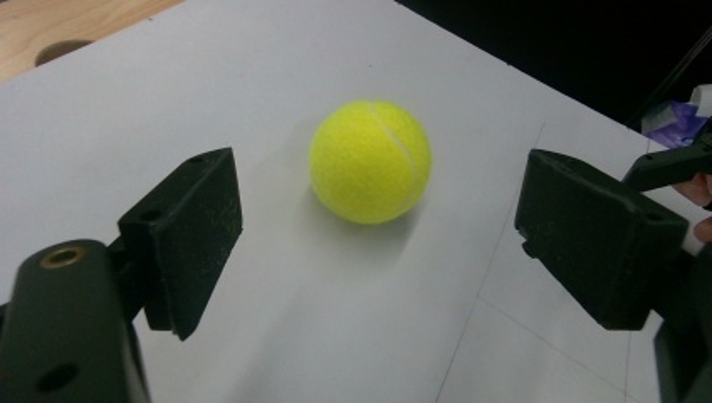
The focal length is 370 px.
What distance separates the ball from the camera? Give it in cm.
Roughly 17.0 cm.
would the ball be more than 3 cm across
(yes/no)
Yes.
